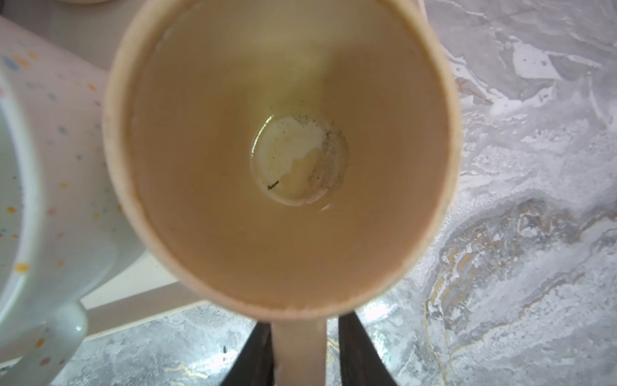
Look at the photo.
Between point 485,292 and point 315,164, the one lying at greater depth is point 485,292.
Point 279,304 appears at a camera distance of 5.5 cm.
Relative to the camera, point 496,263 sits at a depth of 15.8 cm.
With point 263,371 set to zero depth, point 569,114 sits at 8.7 cm.
